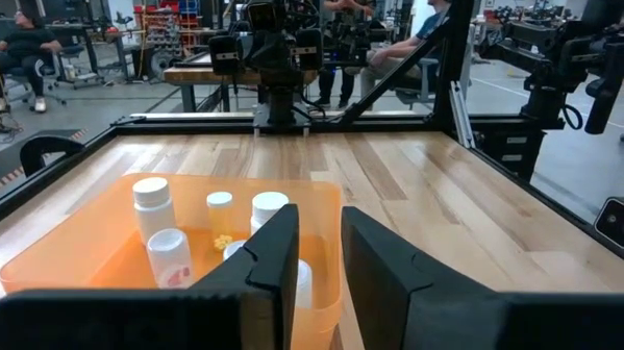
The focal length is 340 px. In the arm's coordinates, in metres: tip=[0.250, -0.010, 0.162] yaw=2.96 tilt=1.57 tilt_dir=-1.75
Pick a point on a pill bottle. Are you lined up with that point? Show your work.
Pill bottle: pixel (220, 199)
Spot straight below the gripper: below the picture
Error right in the picture ≈ -0.090 m
Error up in the picture ≈ 0.226 m
Picture right, in the arm's axes = (cos(yaw), sin(yaw)) = (cos(2.96), sin(2.96)) = (-0.984, 0.181)
Picture up, in the arm's axes = (-sin(yaw), cos(yaw)) = (-0.181, -0.984)
Move = error right * picture right + error up * picture up = -0.090 * (-0.984, 0.181) + 0.226 * (-0.181, -0.984) = (0.048, -0.239) m
Goal = tip + move = (0.250, -0.010) + (0.048, -0.239) = (0.298, -0.249) m
Length of the move = sqrt(0.048^2 + (-0.239)^2) = 0.244 m
Lined up (within 0.02 m)? 0.244 >= 0.02, so no
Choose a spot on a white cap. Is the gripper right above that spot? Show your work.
White cap: pixel (150, 188)
Spot straight below the gripper: below the picture
Error right in the picture ≈ -0.167 m
Error up in the picture ≈ 0.235 m
Picture right, in the arm's axes = (cos(yaw), sin(yaw)) = (cos(2.96), sin(2.96)) = (-0.984, 0.181)
Picture up, in the arm's axes = (-sin(yaw), cos(yaw)) = (-0.181, -0.984)
Move = error right * picture right + error up * picture up = -0.167 * (-0.984, 0.181) + 0.235 * (-0.181, -0.984) = (0.122, -0.261) m
Goal = tip + move = (0.250, -0.010) + (0.122, -0.261) = (0.372, -0.271) m
Length of the move = sqrt(0.122^2 + (-0.261)^2) = 0.288 m
Lined up (within 0.02 m)? 0.288 >= 0.02, so no
